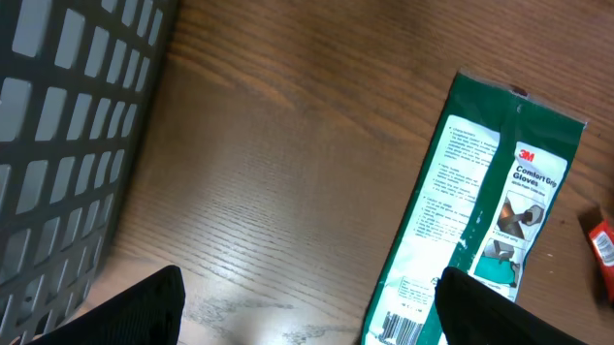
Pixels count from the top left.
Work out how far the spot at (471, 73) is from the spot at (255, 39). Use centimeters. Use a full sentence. Going straight from the spot at (471, 73) to the spot at (255, 39) covers 20.4 cm.
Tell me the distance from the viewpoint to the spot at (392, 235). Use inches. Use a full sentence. The camera sees the spot at (392, 235) at a depth of 12.0 in.
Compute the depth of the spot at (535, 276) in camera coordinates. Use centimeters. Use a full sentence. The spot at (535, 276) has a depth from the camera of 31.5 cm.
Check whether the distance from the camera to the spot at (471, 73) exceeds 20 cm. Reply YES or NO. YES
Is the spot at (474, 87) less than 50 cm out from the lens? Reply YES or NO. YES
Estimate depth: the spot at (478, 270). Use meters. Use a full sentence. The spot at (478, 270) lies at roughly 0.295 m from the camera.
